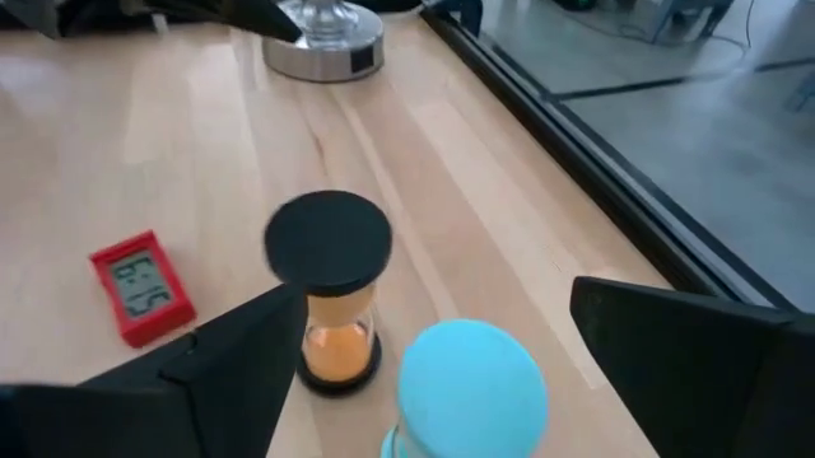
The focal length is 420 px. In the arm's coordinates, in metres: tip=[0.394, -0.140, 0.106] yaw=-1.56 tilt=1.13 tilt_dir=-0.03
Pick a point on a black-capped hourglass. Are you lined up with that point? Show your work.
Black-capped hourglass: pixel (329, 295)
Going straight down, the gripper lands at: (433, 345)
Gap right in the picture ≈ -0.035 m
Gap up in the picture ≈ 0.019 m
Picture right, in the arm's axes = (cos(yaw), sin(yaw)) = (cos(-1.56), sin(-1.56)) = (0.011, -1.000)
Picture up, in the arm's axes = (-sin(yaw), cos(yaw)) = (1.000, 0.011)
Move = gap right × picture right + gap up × picture up = -0.035 × (0.011, -1.000) + 0.019 × (1.000, 0.011) = (0.019, 0.035) m
Target = tip + move = (0.394, -0.140) + (0.019, 0.035) = (0.413, -0.105) m
Distance to move = √(0.019² + 0.035²) = 0.040 m
Lined up (within 0.02 m)? 0.040 ≥ 0.02, so no
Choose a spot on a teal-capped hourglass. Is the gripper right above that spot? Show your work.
Teal-capped hourglass: pixel (470, 389)
Going straight down, the gripper lands at: (433, 345)
Gap right in the picture ≈ 0.010 m
Gap up in the picture ≈ -0.013 m
Picture right, in the arm's axes = (cos(yaw), sin(yaw)) = (cos(-1.56), sin(-1.56)) = (0.011, -1.000)
Picture up, in the arm's axes = (-sin(yaw), cos(yaw)) = (1.000, 0.011)
Move = gap right × picture right + gap up × picture up = 0.010 × (0.011, -1.000) + (-0.013) × (1.000, 0.011) = (-0.013, -0.010) m
Target = tip + move = (0.394, -0.140) + (-0.013, -0.010) = (0.381, -0.150) m
Distance to move = √((-0.013)² + (-0.010)²) = 0.016 m
Lined up (within 0.02 m)? 0.016 < 0.02, so yes
